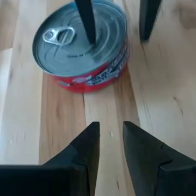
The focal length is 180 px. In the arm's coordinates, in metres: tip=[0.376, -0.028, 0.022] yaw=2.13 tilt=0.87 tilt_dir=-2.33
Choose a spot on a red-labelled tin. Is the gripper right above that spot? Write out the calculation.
Red-labelled tin: pixel (80, 52)
Spot straight below the gripper: (121, 142)
Offset right in the picture ≈ -0.021 m
Offset up in the picture ≈ 0.063 m
Picture right, in the arm's axes = (cos(yaw), sin(yaw)) = (cos(2.13), sin(2.13)) = (-0.531, 0.848)
Picture up, in the arm's axes = (-sin(yaw), cos(yaw)) = (-0.848, -0.531)
Move = offset right * picture right + offset up * picture up = -0.021 * (-0.531, 0.848) + 0.063 * (-0.848, -0.531) = (-0.042, -0.051) m
Goal = tip + move = (0.376, -0.028) + (-0.042, -0.051) = (0.334, -0.079) m
Length of the move = sqrt((-0.042)^2 + (-0.051)^2) = 0.066 m
Lined up (within 0.02 m)? 0.066 >= 0.02, so no
